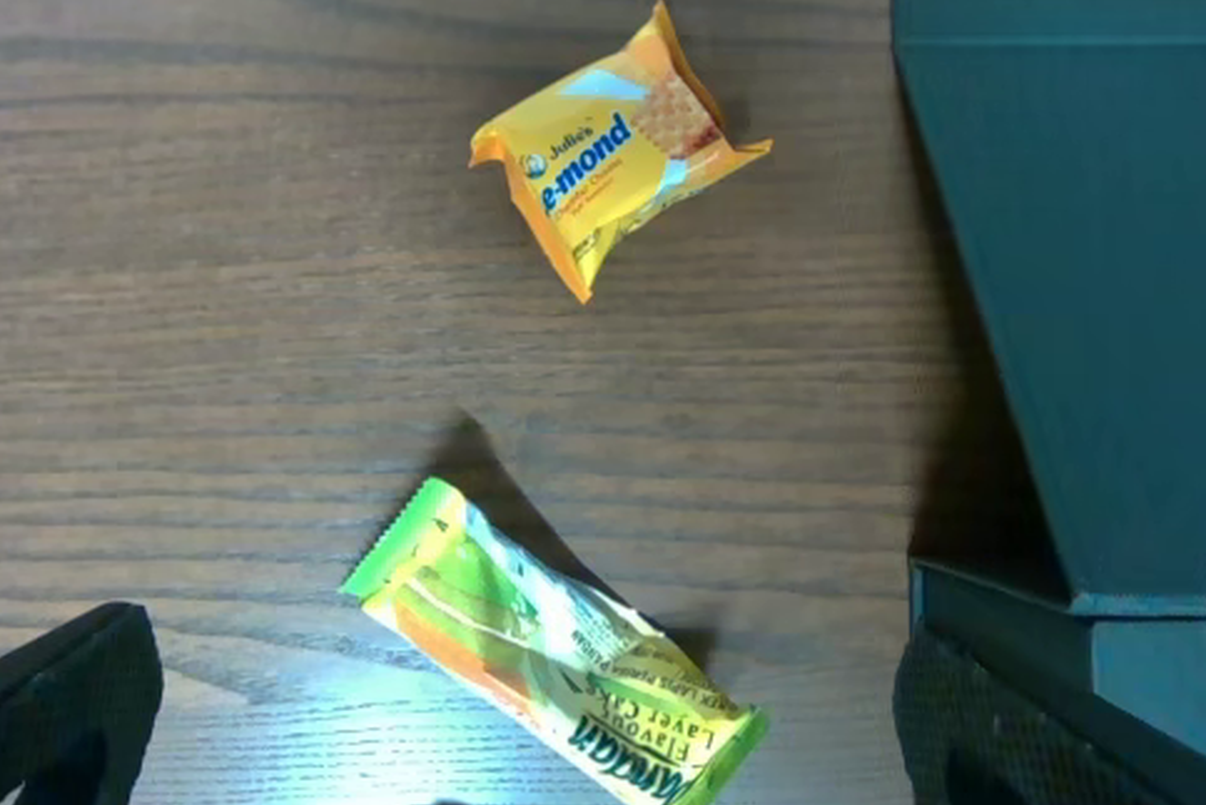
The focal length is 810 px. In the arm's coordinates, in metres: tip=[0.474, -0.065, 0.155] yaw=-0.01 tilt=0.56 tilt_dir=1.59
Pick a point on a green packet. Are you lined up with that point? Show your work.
Green packet: at (556, 651)
Going straight down, the gripper lands at: (527, 523)
Gap right in the picture ≈ 0.008 m
Gap up in the picture ≈ -0.036 m
Picture right, in the arm's axes = (cos(yaw), sin(yaw)) = (cos(-0.01), sin(-0.01)) = (1.000, -0.010)
Picture up, in the arm's axes = (-sin(yaw), cos(yaw)) = (0.010, 1.000)
Move = gap right × picture right + gap up × picture up = 0.008 × (1.000, -0.010) + (-0.036) × (0.010, 1.000) = (0.008, -0.036) m
Goal = tip + move = (0.474, -0.065) + (0.008, -0.036) = (0.482, -0.101) m
Length of the move = √(0.008² + (-0.036)²) = 0.037 m
Lined up (within 0.02 m)? 0.037 ≥ 0.02, so no
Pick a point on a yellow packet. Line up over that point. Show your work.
Yellow packet: at (611, 148)
Going straight down, the gripper lands at: (527, 523)
Gap right in the picture ≈ 0.023 m
Gap up in the picture ≈ 0.110 m
Picture right, in the arm's axes = (cos(yaw), sin(yaw)) = (cos(-0.01), sin(-0.01)) = (1.000, -0.010)
Picture up, in the arm's axes = (-sin(yaw), cos(yaw)) = (0.010, 1.000)
Move = gap right × picture right + gap up × picture up = 0.023 × (1.000, -0.010) + 0.110 × (0.010, 1.000) = (0.024, 0.110) m
Goal = tip + move = (0.474, -0.065) + (0.024, 0.110) = (0.498, 0.045) m
Length of the move = √(0.024² + 0.110²) = 0.113 m
Lined up to begin with (within 0.02 m)? 0.113 ≥ 0.02, so no
